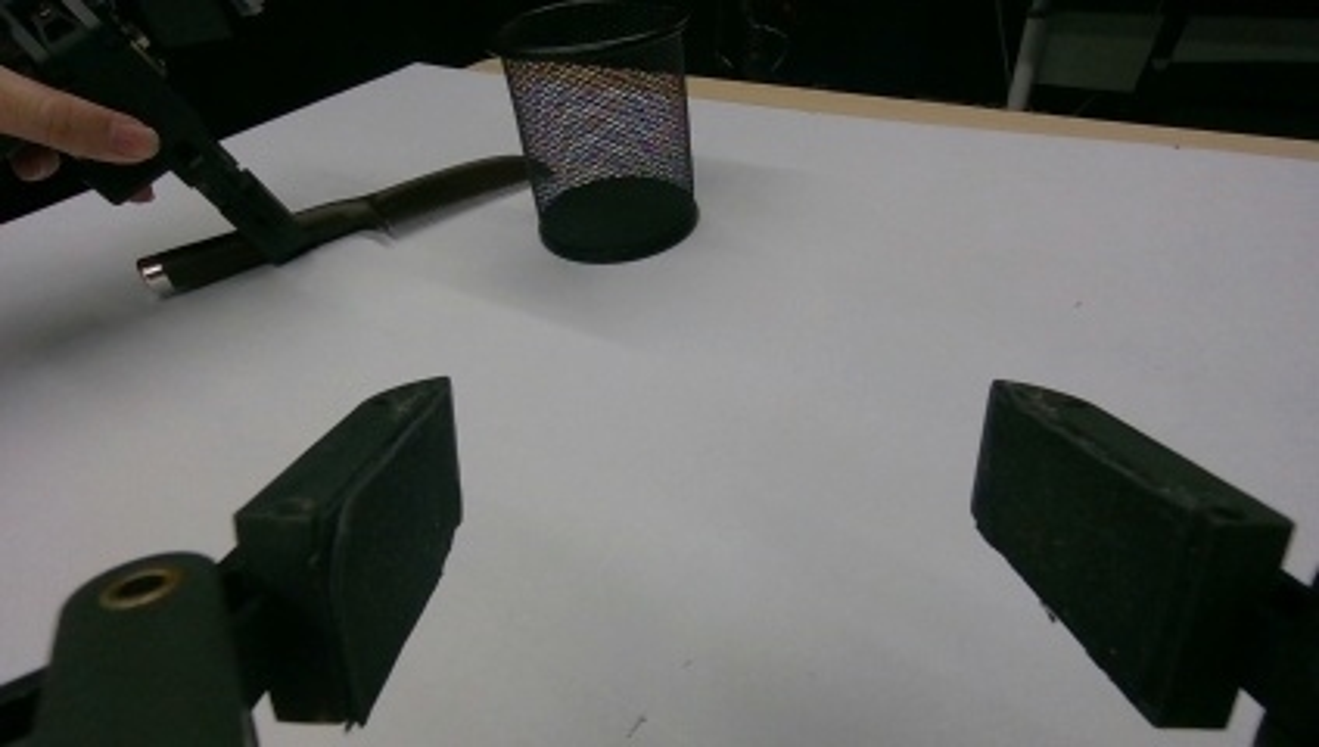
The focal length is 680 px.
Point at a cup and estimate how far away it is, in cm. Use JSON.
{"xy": [589, 54], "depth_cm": 26.0}
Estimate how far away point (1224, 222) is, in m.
0.297
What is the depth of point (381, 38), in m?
1.388
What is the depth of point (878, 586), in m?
0.183
